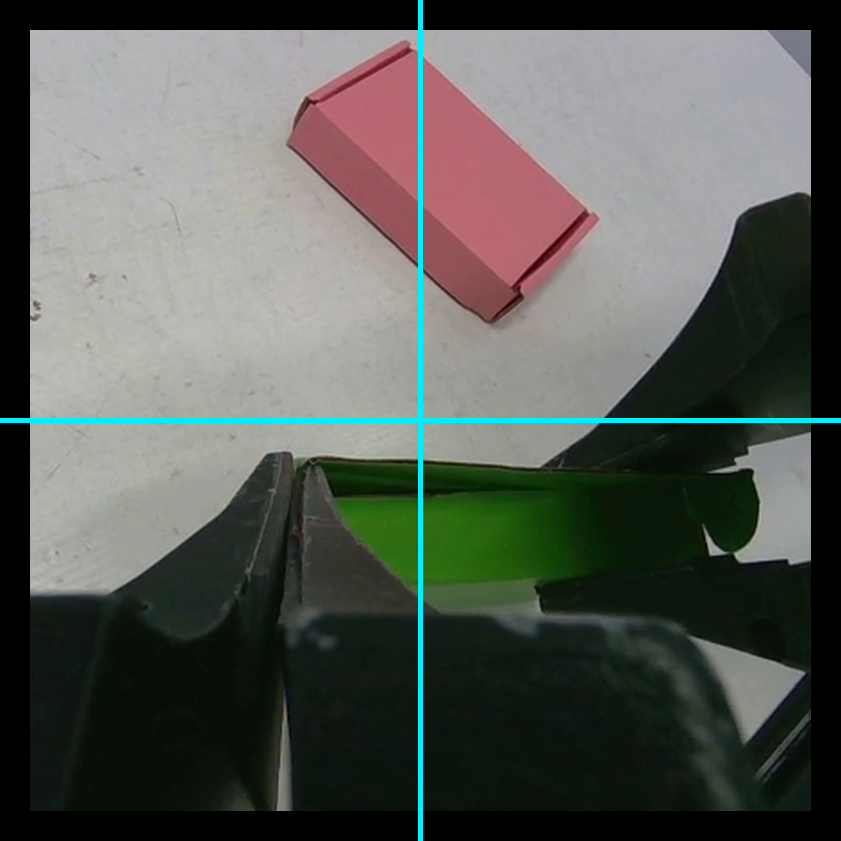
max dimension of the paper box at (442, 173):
12.9 cm
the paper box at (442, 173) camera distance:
31.4 cm
